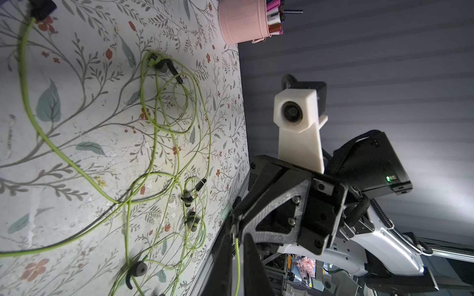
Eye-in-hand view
Q1. Is the black plug at <40, 11> less than 10 cm away from the gripper tips or not? Answer in JSON.
A1. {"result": false}

